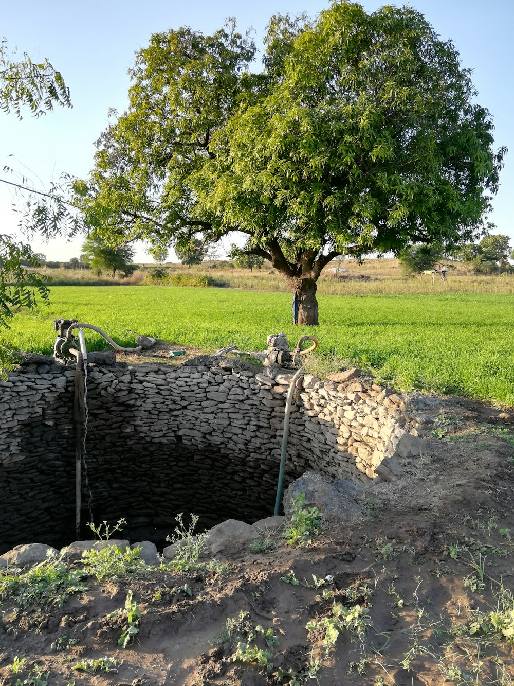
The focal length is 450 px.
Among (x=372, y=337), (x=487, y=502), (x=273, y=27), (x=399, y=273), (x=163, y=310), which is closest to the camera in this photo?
(x=487, y=502)

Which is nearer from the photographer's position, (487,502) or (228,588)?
(228,588)

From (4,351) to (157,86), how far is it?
33.3ft

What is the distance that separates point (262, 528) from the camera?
3.31 metres

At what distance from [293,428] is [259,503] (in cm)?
141

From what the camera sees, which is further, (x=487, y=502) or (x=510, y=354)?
(x=510, y=354)

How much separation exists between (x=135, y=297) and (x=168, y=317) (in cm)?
918

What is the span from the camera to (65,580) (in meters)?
2.57

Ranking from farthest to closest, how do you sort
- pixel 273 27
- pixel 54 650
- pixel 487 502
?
1. pixel 273 27
2. pixel 487 502
3. pixel 54 650

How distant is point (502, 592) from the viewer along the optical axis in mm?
2309

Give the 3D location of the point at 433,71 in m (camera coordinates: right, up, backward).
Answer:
(3.60, 5.54, -9.16)

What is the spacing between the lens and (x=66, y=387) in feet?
23.4

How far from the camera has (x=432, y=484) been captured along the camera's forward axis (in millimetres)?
3650

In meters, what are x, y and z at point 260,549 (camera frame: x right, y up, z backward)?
(0.02, -1.37, -2.97)

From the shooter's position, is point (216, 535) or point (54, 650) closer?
point (54, 650)

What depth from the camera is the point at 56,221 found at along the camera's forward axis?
294cm

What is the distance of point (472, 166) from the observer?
9.90 metres

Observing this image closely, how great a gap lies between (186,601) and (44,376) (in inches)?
218

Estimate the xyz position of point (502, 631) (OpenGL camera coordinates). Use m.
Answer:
(1.13, -1.33, -2.07)

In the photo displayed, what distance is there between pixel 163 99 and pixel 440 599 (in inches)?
463

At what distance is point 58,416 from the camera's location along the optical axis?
716cm

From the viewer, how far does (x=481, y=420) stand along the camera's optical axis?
490 centimetres

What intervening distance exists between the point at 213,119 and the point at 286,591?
10.6 m
